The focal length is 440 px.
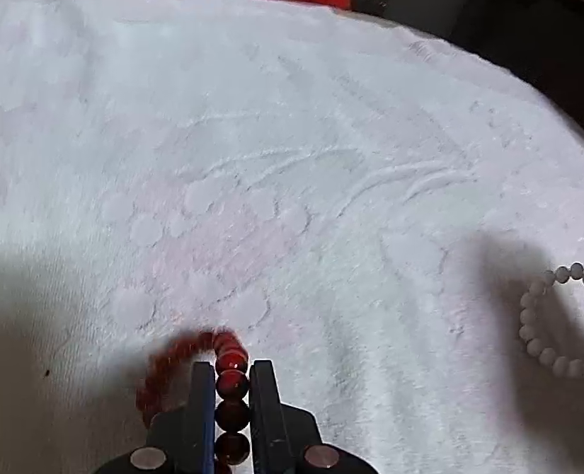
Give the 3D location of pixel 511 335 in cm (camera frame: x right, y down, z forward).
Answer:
(12.3, 5.2, 21.4)

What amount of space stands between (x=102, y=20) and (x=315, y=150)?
0.26m

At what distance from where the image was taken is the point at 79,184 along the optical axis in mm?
210

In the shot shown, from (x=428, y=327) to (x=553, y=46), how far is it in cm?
91.9

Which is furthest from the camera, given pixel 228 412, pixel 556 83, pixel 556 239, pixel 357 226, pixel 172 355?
pixel 556 83

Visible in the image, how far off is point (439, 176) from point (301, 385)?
19.1 centimetres

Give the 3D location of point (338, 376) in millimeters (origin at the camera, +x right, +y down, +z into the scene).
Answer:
(20, 57, 174)

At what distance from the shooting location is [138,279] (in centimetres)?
18.2

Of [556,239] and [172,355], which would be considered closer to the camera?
[172,355]

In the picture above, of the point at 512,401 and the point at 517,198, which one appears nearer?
the point at 512,401

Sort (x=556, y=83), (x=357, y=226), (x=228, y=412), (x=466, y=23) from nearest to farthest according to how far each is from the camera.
(x=228, y=412), (x=357, y=226), (x=556, y=83), (x=466, y=23)

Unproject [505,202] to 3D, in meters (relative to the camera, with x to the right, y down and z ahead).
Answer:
(0.163, -0.027, 0.301)

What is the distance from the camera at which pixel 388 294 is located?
0.687ft

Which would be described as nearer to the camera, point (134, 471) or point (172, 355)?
point (134, 471)

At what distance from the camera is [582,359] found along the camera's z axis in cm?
21.8

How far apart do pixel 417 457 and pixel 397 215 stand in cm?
13.8

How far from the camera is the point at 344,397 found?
0.17 m

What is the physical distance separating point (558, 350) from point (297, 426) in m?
0.20

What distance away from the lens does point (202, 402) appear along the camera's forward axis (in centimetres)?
9.7

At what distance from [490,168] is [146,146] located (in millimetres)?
265

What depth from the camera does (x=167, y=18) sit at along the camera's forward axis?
399 millimetres

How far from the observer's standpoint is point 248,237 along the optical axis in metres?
0.21

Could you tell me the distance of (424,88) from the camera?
0.41 m
